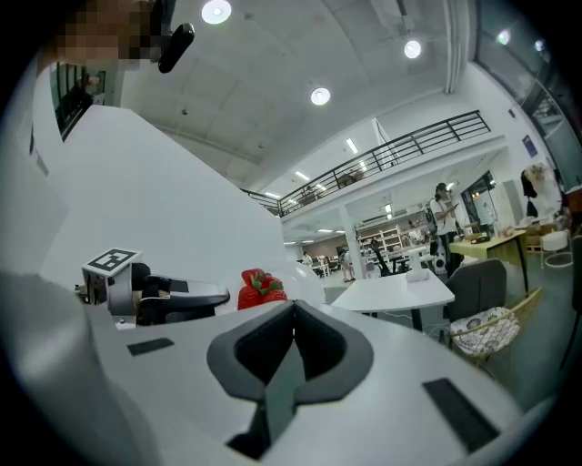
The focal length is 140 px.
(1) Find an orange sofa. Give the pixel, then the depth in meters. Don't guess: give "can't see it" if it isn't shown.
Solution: can't see it
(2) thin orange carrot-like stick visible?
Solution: No.
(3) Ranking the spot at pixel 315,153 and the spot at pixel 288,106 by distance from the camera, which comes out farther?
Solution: Probably the spot at pixel 315,153.
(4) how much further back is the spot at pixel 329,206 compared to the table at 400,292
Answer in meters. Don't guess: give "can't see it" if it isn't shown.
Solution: About 3.65m further away.
